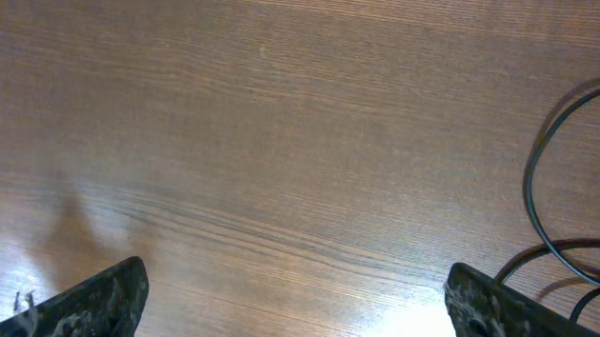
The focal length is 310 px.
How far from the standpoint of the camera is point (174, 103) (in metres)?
0.355

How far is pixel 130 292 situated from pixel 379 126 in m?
0.287

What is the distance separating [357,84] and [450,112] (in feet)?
0.327

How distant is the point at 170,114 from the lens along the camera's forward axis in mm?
357

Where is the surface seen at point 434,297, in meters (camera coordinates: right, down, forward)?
(0.147, 0.140, 0.335)

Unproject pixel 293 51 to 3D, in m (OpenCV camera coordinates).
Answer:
(-0.007, -0.126, 0.334)

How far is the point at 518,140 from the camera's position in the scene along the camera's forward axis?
312mm

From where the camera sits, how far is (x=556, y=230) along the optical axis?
0.314 m

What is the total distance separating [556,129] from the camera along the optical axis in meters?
0.307

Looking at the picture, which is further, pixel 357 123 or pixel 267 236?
pixel 267 236

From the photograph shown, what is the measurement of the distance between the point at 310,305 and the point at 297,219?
0.101 meters

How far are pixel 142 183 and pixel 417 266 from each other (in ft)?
1.081

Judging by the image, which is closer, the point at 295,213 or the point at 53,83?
the point at 295,213

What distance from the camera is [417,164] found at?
32.7 cm

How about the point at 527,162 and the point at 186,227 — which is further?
the point at 186,227

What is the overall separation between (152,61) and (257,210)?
0.211 metres

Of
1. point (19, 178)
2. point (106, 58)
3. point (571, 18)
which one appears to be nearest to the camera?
point (571, 18)

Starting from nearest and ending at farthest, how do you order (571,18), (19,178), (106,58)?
(571,18) → (106,58) → (19,178)

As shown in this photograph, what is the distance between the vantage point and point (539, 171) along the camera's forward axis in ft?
1.023

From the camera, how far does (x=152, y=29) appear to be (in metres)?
0.352

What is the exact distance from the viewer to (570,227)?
313mm

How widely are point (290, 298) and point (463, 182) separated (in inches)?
9.00

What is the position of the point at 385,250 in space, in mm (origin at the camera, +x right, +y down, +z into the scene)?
(93, 90, 338)
